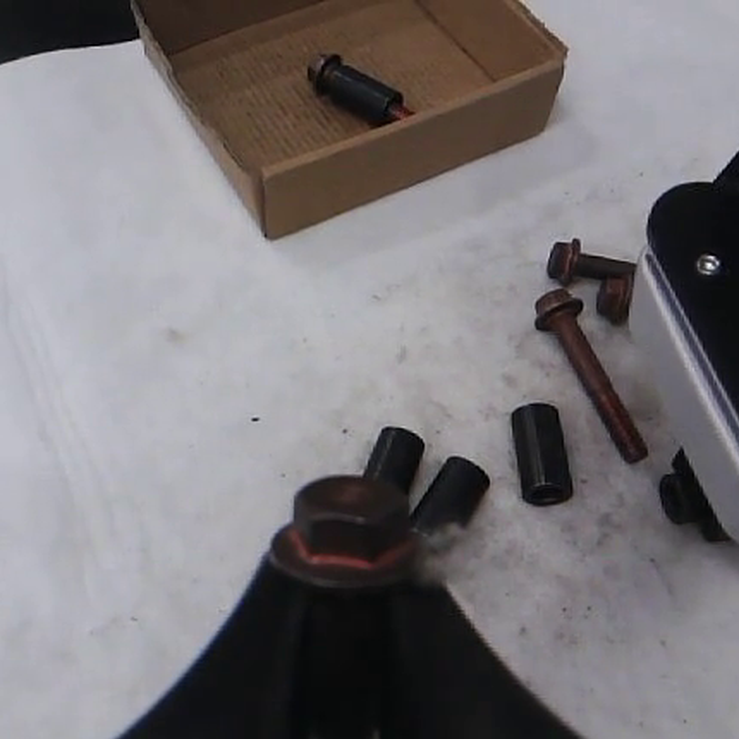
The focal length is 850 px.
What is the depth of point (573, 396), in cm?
33.2
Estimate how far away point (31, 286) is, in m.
0.37
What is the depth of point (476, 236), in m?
0.38
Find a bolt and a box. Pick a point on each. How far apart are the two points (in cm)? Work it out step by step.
Bolt: pixel (344, 519), depth ≈ 10.5 cm
Box: pixel (416, 148), depth ≈ 37.6 cm
Offset across the image ≈ 12.4 cm
Depth offset = 37.6 − 10.5 = 27.1 cm
Straight-line distance = √(offset across the image² + depth offset²) = √(12.4² + 27.1²) = 29.8 cm
